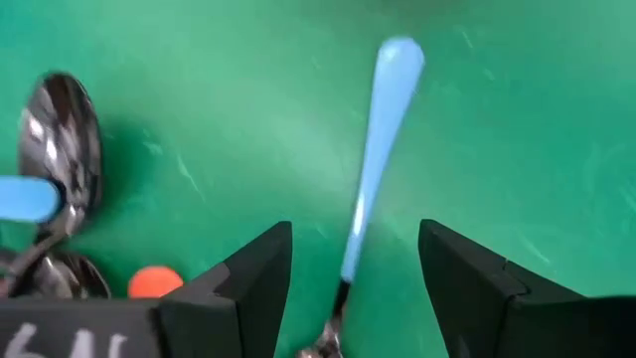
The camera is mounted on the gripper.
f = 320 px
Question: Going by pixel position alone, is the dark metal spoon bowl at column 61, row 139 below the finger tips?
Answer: Nope

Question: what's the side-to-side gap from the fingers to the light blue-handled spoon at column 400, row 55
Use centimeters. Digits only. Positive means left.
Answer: -2.6

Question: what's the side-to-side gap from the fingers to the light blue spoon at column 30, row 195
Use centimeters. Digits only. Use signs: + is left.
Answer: +12.4

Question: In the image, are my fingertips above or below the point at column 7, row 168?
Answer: Below

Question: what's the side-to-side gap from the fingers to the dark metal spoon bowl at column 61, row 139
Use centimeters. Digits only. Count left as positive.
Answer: +10.8

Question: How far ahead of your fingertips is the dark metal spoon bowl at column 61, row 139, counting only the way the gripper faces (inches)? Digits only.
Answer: 0.8

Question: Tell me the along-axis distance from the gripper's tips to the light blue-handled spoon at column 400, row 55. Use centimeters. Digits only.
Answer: 6.6

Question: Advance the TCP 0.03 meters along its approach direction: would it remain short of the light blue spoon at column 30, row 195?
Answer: Nope

